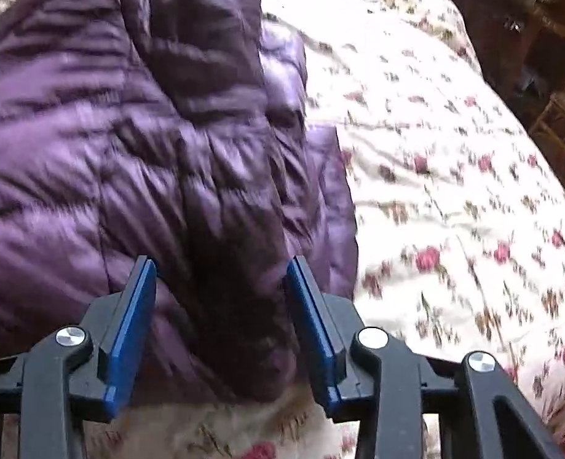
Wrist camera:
The distance from the camera to the jacket near (x=120, y=156) is 15cm.
Looking at the point at (x=393, y=350) and the point at (x=441, y=228), what sits nearer the lens is the point at (x=393, y=350).
Relative to the camera, the point at (x=262, y=183) sits at a depth of 16cm.
Looking through the camera, the point at (x=125, y=196) is about 14cm away.
Measured from the camera, the point at (x=331, y=396) is 7cm away.
The vector from the point at (x=393, y=350) to the jacket near (x=120, y=156) has a length of 13cm.
